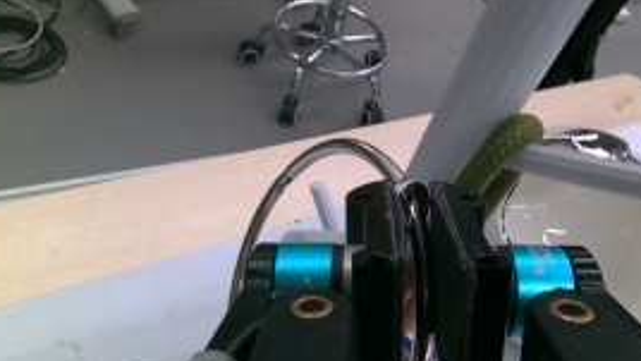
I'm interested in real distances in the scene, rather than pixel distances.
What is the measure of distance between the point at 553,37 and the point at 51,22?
152.3 cm

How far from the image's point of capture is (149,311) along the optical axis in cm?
28.7

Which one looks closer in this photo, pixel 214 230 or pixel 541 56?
pixel 541 56

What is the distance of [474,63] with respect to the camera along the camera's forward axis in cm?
12.1

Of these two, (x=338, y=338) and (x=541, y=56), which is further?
(x=541, y=56)

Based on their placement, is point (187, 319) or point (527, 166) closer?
point (527, 166)

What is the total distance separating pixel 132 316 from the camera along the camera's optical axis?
0.927 feet

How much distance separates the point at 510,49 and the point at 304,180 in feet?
0.89

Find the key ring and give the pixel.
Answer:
[316,173]

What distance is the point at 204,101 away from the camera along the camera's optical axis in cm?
133.0

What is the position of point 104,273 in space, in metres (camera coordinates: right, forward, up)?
(-0.123, 0.306, -0.054)

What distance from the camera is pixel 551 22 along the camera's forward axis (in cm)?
10.7

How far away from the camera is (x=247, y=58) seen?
4.729ft

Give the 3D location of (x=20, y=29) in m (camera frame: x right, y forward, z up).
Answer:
(-0.723, 1.331, 0.364)

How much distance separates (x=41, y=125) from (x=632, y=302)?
120.8 cm

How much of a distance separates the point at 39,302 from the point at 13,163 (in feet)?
3.15

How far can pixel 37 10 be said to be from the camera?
1.39m

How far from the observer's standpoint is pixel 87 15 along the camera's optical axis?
1443 millimetres
